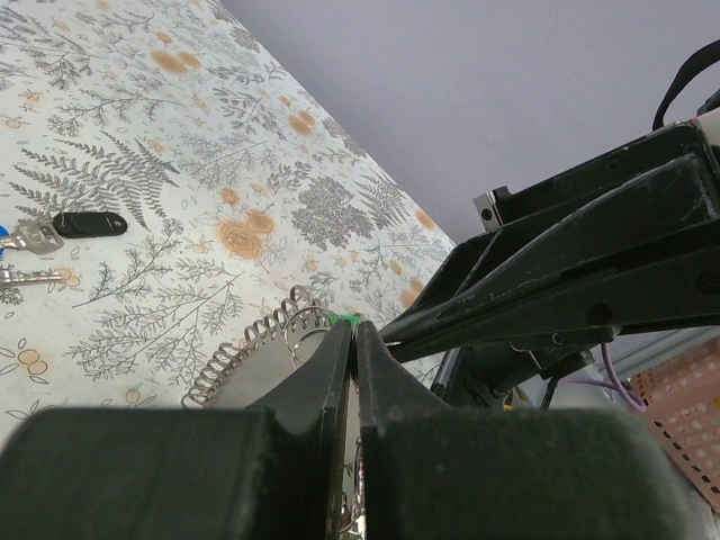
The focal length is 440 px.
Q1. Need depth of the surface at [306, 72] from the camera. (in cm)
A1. It's 75.3 centimetres away.

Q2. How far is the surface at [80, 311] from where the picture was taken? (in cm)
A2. The surface at [80, 311] sits about 27.1 centimetres away.

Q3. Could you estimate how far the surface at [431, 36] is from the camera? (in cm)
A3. About 66.4 centimetres from the camera.

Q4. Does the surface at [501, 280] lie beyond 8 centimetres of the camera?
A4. yes

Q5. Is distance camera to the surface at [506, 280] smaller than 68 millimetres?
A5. no

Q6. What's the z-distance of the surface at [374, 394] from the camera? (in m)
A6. About 0.086 metres from the camera.

